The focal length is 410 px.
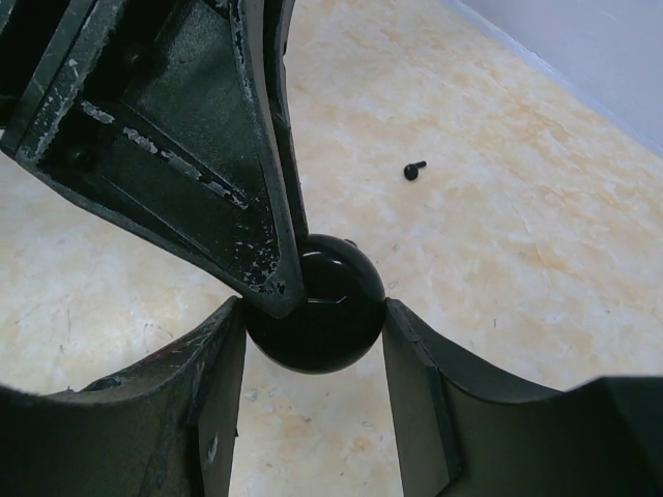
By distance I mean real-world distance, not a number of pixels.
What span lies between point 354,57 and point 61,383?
47.2cm

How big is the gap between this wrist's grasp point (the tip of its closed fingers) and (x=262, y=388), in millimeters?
169

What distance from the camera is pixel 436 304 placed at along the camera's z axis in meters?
0.343

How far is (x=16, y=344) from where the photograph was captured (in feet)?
0.950

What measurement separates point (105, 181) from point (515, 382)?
11.2 cm

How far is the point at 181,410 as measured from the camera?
0.238 ft

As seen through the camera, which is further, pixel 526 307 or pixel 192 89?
pixel 526 307

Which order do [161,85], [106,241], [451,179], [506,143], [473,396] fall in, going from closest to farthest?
[473,396] < [161,85] < [106,241] < [451,179] < [506,143]

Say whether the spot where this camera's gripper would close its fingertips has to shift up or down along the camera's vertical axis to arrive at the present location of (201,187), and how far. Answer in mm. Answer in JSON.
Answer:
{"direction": "up", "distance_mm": 38}

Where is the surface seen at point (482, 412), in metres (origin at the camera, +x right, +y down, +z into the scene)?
(0.022, 0.023, 0.058)

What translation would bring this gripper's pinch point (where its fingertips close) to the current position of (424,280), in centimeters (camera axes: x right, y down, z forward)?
(8.5, 0.4, 20.6)

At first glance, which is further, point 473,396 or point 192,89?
point 192,89

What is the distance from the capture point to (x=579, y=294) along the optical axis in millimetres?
364

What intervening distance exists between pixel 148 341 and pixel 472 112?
42.9 centimetres

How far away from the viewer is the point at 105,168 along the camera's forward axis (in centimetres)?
11.0

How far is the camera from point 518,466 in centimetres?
5.4

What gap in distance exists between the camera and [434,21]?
59.1cm

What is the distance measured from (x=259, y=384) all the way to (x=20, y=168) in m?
0.304

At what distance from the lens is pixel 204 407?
8.5cm

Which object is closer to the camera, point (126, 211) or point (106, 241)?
point (126, 211)

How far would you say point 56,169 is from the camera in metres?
0.102

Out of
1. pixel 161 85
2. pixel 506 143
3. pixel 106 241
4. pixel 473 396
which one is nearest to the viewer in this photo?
pixel 473 396

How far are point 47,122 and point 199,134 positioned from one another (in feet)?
0.112

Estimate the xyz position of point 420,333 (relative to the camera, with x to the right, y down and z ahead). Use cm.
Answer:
(2.4, 2.2, 10.9)

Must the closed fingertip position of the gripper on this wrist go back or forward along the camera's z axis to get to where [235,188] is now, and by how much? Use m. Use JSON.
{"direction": "back", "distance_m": 0.037}

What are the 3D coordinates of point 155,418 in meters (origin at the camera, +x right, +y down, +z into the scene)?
(-0.027, 0.025, 0.061)

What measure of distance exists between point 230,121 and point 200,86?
0.036 ft
